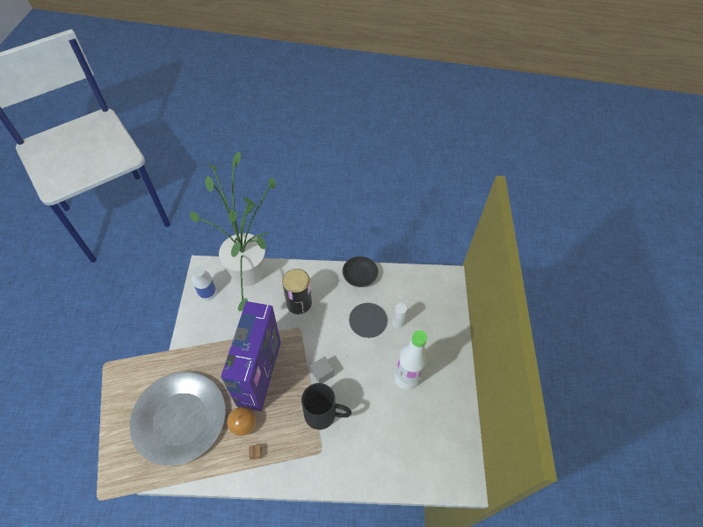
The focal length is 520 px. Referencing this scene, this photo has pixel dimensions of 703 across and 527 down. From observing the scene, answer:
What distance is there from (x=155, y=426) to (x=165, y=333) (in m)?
1.199

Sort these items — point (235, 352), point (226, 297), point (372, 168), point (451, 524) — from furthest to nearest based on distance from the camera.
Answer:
point (372, 168)
point (451, 524)
point (226, 297)
point (235, 352)

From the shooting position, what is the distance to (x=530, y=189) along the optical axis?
279.7 centimetres

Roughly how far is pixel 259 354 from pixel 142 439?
0.337 metres

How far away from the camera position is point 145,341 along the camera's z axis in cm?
227.4

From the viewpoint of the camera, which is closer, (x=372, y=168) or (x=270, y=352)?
(x=270, y=352)

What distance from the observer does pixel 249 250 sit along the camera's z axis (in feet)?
4.281

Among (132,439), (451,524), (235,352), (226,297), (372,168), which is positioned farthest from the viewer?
(372,168)

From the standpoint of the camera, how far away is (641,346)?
90.99 inches

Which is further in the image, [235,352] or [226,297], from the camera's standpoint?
[226,297]

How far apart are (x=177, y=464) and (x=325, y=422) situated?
12.78 inches

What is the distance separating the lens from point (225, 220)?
264.2cm

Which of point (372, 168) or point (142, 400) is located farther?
point (372, 168)

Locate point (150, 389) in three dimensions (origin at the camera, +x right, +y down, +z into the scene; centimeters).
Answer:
(-46.0, 28.9, 119.2)

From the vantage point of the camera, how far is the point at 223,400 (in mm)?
1180

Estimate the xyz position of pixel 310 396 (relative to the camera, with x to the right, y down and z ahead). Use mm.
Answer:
(-92, 299, 1167)

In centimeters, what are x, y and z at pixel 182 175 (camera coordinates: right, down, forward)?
(-91.1, -47.5, 279.8)

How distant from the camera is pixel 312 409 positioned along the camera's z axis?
1.189 meters

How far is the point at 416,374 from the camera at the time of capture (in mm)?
1145

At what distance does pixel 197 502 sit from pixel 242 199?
1452 mm

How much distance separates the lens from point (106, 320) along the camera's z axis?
2.325 m

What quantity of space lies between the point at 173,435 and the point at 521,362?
29.98 inches

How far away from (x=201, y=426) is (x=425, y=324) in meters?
0.585
